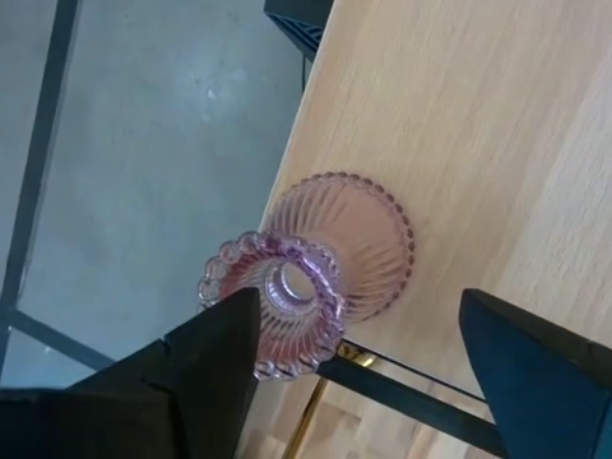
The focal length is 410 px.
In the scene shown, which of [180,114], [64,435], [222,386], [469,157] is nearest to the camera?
[64,435]

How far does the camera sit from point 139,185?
1.349m

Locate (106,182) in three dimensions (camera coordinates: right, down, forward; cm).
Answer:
(-65.3, -15.2, 138.1)

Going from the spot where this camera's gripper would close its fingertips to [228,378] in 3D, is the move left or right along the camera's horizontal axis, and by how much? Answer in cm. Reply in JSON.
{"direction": "left", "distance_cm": 3.1}

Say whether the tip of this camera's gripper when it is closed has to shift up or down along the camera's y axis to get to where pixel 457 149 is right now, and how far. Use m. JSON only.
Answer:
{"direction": "up", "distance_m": 0.055}

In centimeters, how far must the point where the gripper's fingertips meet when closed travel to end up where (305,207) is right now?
8.2

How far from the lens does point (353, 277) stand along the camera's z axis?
17.9 cm

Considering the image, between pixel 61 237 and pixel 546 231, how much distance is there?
1.596 m

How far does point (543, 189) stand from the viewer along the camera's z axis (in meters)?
0.170

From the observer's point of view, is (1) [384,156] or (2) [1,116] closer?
(1) [384,156]

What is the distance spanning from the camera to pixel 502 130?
6.75 inches

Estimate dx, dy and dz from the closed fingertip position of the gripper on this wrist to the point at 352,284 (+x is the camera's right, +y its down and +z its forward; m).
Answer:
(0.005, 0.004, 0.070)

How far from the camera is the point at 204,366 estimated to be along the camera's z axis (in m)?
0.070

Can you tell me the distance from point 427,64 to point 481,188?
0.058 metres

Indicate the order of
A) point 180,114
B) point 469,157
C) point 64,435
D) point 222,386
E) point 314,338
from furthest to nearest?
point 180,114 → point 469,157 → point 314,338 → point 222,386 → point 64,435

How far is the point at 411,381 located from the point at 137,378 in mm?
166

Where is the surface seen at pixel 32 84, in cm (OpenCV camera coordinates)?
(-91.0, -48.2, 141.0)

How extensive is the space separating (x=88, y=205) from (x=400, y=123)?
1451 millimetres

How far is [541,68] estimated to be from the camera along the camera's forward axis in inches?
6.49

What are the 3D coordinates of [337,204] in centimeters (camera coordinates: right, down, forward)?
(1.4, -1.1, 18.2)

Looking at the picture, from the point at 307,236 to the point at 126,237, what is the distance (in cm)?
134.6

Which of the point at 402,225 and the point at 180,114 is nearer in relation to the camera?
the point at 402,225

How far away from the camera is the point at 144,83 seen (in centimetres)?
129.7

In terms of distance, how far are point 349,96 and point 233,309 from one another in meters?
0.127

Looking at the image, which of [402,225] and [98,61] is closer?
[402,225]

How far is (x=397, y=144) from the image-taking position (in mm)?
183

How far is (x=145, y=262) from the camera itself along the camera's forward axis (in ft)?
4.538
